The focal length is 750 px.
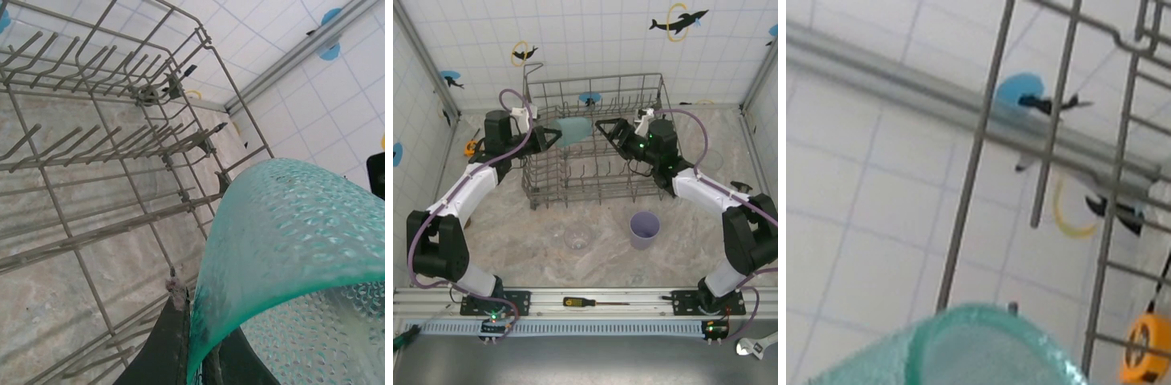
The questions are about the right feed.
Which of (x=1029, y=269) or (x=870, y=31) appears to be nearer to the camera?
(x=870, y=31)

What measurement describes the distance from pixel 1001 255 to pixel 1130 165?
16.8 cm

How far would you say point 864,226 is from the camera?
0.74m

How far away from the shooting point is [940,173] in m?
0.78

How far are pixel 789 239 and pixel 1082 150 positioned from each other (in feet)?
1.04

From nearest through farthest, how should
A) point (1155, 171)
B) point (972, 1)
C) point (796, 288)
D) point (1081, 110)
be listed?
point (972, 1), point (796, 288), point (1081, 110), point (1155, 171)

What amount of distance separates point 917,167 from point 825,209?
4.08 inches

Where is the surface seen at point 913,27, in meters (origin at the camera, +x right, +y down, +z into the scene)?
(-0.057, -0.147, 0.702)

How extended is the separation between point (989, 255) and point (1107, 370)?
168mm

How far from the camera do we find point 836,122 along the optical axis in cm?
76.3

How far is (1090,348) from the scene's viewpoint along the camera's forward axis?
0.36 metres

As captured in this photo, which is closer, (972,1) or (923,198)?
(972,1)

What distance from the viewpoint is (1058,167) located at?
80.8 centimetres

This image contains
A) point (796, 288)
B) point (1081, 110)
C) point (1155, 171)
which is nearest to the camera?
point (796, 288)

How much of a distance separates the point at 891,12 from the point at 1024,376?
0.57m

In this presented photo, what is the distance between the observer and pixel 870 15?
2.300 feet

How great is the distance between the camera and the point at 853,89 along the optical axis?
0.77 m

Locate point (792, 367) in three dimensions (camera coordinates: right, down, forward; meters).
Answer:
(-0.172, 0.162, 0.684)

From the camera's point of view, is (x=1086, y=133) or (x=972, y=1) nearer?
(x=972, y=1)

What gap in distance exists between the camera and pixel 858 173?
0.76 m

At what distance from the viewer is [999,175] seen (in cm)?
79.6

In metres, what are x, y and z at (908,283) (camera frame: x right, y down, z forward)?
(-0.069, 0.091, 0.736)

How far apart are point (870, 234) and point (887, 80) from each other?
0.498 ft
